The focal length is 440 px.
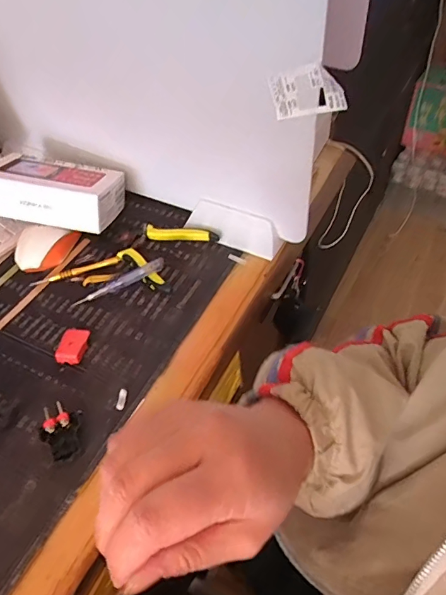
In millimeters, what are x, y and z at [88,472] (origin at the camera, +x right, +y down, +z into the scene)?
(-122, 159, 401)

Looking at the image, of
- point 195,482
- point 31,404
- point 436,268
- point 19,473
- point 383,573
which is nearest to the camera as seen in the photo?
point 195,482

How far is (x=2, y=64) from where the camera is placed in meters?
0.613

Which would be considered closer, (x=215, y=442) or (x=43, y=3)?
(x=215, y=442)

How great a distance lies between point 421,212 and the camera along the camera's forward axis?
1615 mm

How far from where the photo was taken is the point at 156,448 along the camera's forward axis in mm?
206

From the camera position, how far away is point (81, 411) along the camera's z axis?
17.30 inches

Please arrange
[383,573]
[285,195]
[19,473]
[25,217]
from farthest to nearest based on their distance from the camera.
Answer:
[25,217]
[285,195]
[19,473]
[383,573]

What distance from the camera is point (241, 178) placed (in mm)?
541

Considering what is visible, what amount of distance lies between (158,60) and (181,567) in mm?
536

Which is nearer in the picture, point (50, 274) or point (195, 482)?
point (195, 482)

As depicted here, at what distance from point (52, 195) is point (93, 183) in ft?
0.178

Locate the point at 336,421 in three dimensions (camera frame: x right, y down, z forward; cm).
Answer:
(7.1, 7.8, 27.9)

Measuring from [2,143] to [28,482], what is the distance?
0.581 metres

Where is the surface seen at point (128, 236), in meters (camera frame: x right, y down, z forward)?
(-0.128, -0.082, 0.591)

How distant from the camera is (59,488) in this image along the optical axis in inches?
15.42

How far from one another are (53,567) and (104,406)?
0.140 m

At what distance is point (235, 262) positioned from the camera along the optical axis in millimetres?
566

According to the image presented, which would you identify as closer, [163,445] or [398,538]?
[163,445]

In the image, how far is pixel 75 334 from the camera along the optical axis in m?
0.490

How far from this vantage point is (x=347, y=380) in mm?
292

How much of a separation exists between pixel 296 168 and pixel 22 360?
1.214 ft

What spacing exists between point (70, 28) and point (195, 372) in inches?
18.44
